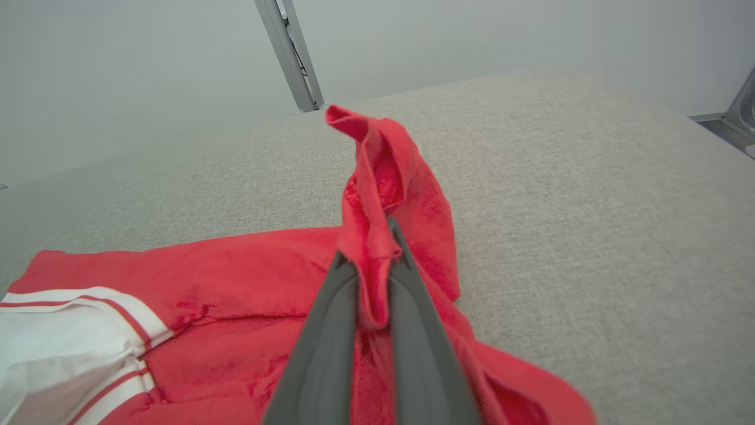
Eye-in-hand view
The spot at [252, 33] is 3.6 cm above the work surface.
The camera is 15.0 cm above the work surface.
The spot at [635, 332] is 0.0 cm above the work surface.
